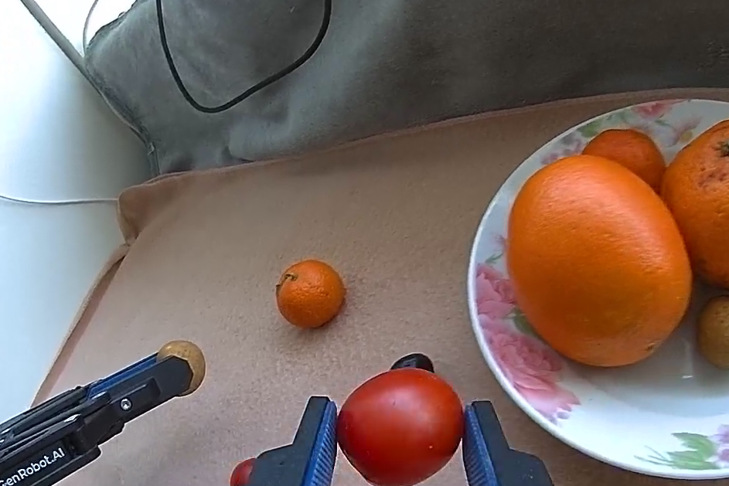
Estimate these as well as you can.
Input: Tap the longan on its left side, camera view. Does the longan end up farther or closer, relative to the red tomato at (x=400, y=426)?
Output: farther
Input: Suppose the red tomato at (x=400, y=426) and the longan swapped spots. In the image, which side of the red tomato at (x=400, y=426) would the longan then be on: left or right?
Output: left
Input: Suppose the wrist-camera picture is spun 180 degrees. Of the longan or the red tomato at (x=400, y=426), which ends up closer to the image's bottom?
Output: the longan
